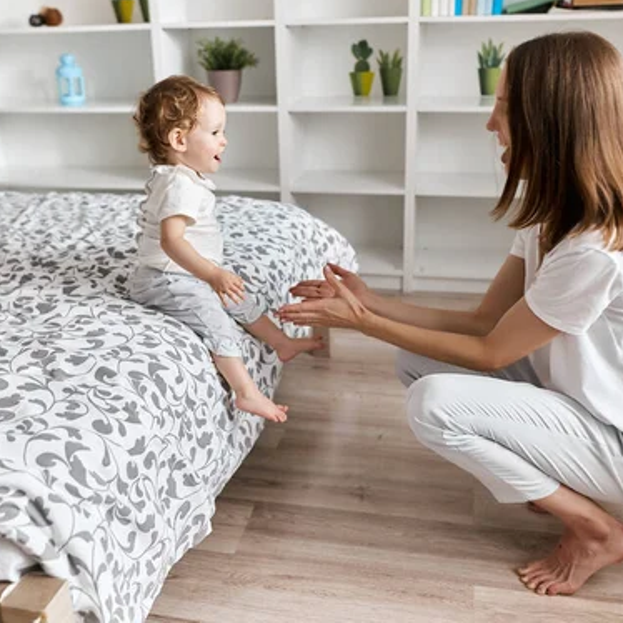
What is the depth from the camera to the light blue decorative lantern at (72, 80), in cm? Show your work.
Opposite edges: (67, 53), (73, 106)
Actual size across the view ≈ 22.4 cm
Size in the image = √((73 - 67)² + (106 - 53)²) = 53 px
Focal length ≈ 780 px
Depth = focal length × actual size / size in the image = 780 × 22.4 / 53 = 329.7 cm
